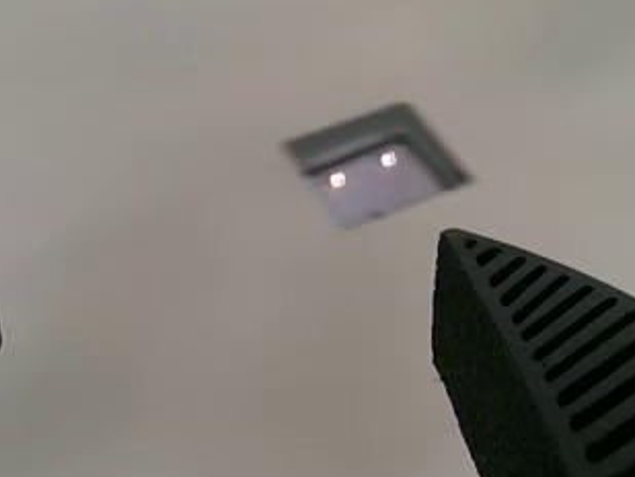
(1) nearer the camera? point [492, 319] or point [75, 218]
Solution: point [492, 319]
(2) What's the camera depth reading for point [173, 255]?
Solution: 11.5 inches
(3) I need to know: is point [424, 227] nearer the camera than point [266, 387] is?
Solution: no
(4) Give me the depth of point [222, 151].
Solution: 12.7 inches
